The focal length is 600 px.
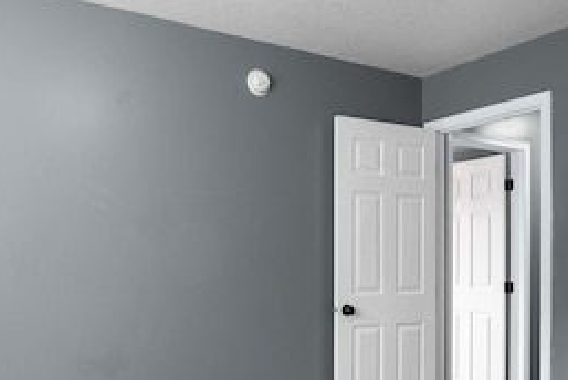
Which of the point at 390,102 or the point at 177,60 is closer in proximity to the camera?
the point at 177,60

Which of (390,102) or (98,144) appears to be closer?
(98,144)

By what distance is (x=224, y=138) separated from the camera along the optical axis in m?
3.39

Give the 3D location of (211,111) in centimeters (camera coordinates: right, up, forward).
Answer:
(-41, 41, 336)

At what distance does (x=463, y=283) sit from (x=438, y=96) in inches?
67.3

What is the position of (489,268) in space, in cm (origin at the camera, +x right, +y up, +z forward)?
(163, -65, 487)

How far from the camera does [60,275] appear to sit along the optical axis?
2.79 meters

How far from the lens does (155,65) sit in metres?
3.21

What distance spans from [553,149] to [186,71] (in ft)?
6.74

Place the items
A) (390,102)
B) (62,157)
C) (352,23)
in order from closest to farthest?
(62,157) → (352,23) → (390,102)

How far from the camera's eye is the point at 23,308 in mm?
2674

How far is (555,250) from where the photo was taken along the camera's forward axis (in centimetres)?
339

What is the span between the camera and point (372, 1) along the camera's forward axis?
3.12 metres

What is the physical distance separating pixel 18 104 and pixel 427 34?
220 cm

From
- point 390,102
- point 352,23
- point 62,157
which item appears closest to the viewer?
point 62,157

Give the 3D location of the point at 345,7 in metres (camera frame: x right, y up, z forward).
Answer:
(0.30, 0.89, 3.19)

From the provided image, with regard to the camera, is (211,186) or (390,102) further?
(390,102)

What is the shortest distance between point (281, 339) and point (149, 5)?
1922 millimetres

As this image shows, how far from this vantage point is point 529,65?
3663mm

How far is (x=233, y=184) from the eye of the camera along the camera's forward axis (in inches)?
133

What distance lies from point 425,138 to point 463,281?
5.18 ft

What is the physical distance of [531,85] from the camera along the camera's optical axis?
3.64 m

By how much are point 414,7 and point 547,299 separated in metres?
1.72
